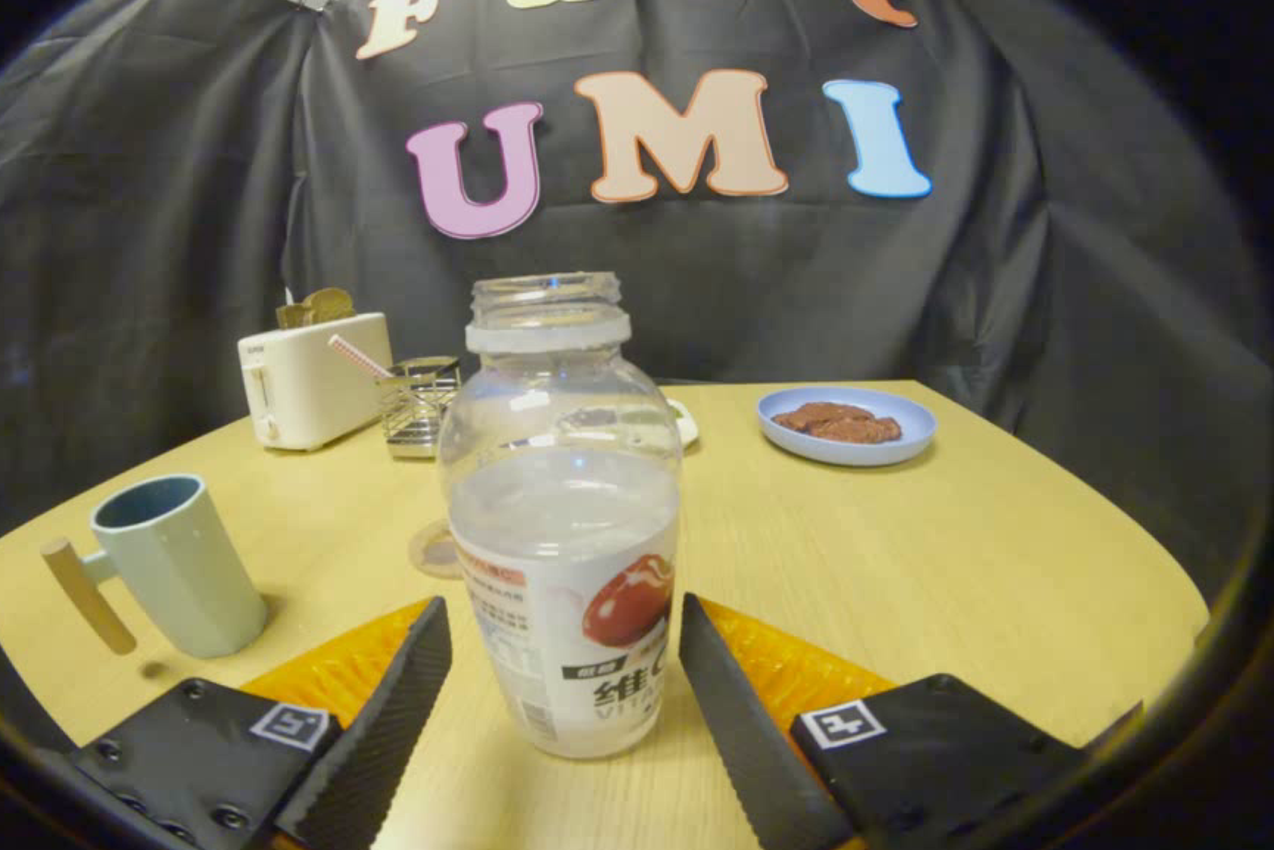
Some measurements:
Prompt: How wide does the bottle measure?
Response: 58 millimeters.

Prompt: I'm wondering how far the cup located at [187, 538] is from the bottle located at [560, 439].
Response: 222 millimeters.

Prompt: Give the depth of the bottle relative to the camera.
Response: 109 millimeters.

